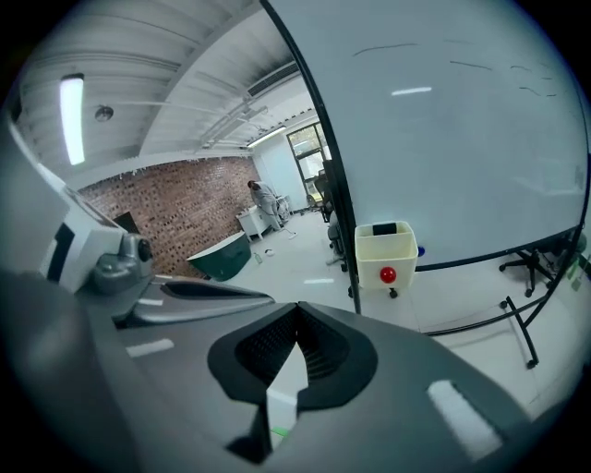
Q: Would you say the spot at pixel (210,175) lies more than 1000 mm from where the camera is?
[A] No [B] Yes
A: [B]
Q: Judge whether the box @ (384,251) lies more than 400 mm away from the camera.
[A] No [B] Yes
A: [A]
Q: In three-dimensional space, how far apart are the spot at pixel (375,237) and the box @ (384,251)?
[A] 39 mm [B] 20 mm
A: [A]
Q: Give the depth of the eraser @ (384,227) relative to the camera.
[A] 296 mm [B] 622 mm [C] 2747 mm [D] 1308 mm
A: [A]
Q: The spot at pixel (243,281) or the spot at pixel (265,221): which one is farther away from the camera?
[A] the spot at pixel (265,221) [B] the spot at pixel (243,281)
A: [A]
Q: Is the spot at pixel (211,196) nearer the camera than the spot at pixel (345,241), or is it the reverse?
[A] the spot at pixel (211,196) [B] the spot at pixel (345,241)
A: [B]
